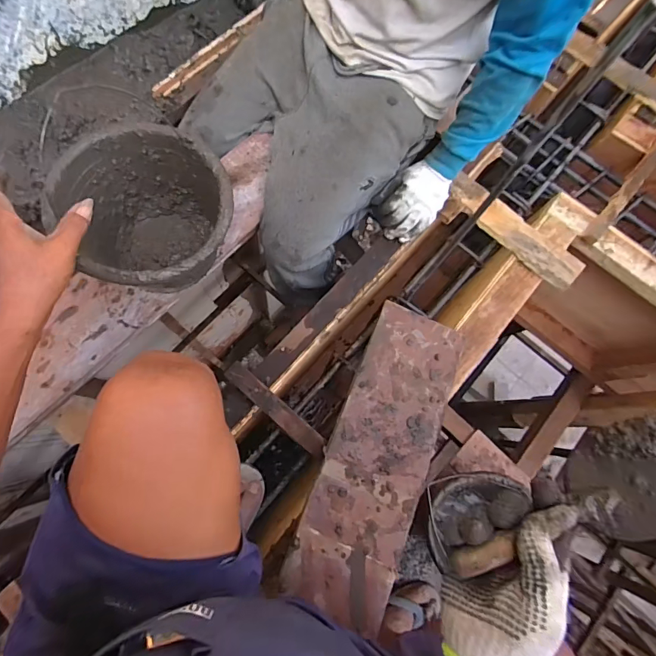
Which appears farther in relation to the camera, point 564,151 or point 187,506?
point 564,151

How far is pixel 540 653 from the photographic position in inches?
13.90

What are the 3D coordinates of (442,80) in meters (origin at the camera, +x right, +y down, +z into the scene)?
(0.189, -0.416, 0.664)

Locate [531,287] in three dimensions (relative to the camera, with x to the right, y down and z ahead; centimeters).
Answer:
(36.6, -8.0, 77.3)

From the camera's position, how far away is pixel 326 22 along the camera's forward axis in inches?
25.14

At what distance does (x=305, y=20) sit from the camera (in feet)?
2.147

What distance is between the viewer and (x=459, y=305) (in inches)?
33.58

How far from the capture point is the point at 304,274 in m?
0.770

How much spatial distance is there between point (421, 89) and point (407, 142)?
0.276 ft

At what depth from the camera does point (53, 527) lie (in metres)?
0.356

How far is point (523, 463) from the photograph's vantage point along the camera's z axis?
1.131 m

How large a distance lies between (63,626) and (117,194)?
54.4 cm

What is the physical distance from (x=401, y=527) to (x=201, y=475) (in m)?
0.366

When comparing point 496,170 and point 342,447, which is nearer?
point 342,447

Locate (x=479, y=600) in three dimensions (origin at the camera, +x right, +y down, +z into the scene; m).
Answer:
(0.124, 0.225, 0.380)

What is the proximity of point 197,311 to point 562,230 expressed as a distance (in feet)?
6.670

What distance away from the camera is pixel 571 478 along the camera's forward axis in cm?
43.9

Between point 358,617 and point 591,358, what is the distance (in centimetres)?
90.7

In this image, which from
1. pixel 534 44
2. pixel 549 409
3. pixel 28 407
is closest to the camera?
pixel 534 44

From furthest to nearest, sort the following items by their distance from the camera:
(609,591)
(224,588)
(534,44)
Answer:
(609,591), (534,44), (224,588)

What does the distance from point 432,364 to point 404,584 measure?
1.998ft

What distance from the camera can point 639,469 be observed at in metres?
0.400

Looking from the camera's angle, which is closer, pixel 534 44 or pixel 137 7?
pixel 534 44
